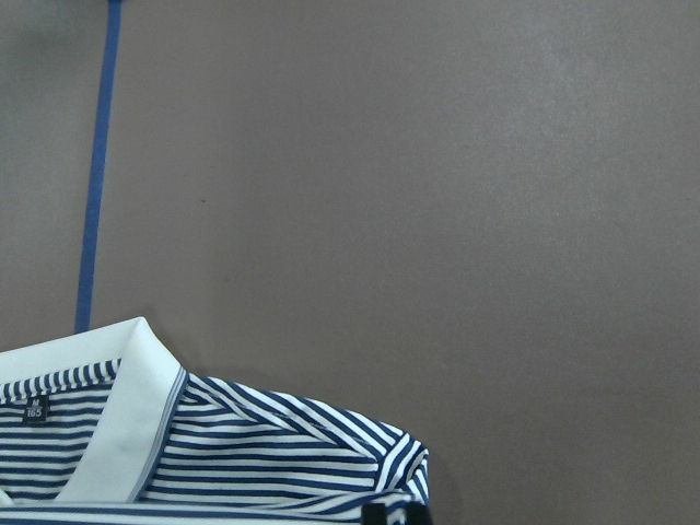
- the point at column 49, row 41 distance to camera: 348 mm
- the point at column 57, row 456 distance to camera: 270 mm
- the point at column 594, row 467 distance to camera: 220 mm
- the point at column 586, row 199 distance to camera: 248 mm
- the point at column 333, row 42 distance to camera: 299 mm
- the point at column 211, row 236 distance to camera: 287 mm
